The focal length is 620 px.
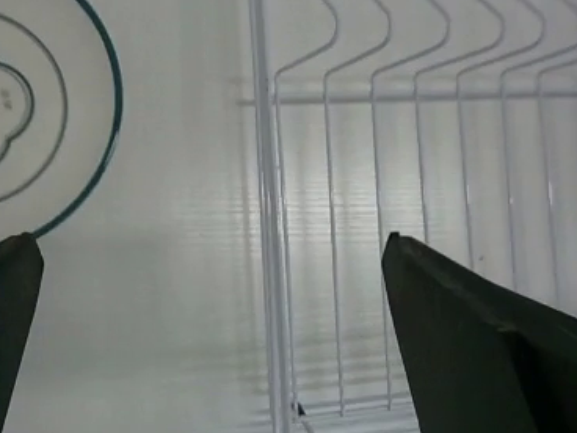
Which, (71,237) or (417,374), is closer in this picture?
(417,374)

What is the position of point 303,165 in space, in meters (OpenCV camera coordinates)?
(0.009, -0.033, 0.395)

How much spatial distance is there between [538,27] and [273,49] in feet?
0.643

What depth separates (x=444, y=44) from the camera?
421 millimetres

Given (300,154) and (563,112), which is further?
(563,112)

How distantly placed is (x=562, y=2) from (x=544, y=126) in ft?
0.305

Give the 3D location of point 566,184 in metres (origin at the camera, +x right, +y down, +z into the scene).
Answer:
(0.194, -0.023, 0.446)

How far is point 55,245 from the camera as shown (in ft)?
1.162

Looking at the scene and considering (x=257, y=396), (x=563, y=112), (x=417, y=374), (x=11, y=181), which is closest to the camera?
(x=417, y=374)

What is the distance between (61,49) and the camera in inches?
13.95

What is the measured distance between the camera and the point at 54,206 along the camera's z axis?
353 millimetres

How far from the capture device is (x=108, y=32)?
0.362 metres

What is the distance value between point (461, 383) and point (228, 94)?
30.3 centimetres

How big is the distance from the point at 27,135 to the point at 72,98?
0.114ft

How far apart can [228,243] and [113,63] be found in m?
0.131

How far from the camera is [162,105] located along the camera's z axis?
1.218 ft

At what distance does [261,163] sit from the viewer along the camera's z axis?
0.387m

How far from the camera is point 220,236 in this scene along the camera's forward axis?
0.381 m

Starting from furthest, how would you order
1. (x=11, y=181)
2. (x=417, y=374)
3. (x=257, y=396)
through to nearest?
(x=257, y=396)
(x=11, y=181)
(x=417, y=374)

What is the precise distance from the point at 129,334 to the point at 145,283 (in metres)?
0.032

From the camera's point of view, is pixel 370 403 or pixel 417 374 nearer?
pixel 417 374

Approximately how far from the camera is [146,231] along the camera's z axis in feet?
1.210

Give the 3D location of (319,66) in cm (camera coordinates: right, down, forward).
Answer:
(2.0, -9.8, 39.9)
